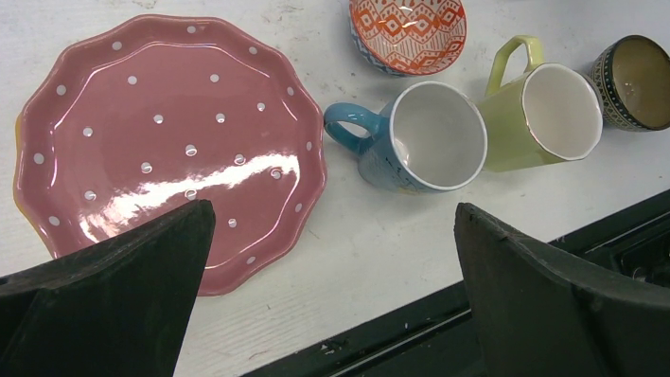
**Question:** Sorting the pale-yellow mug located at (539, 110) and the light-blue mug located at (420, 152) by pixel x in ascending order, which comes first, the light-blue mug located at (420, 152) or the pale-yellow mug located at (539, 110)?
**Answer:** the light-blue mug

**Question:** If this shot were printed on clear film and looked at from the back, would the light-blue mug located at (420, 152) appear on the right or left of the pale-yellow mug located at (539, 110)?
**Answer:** right

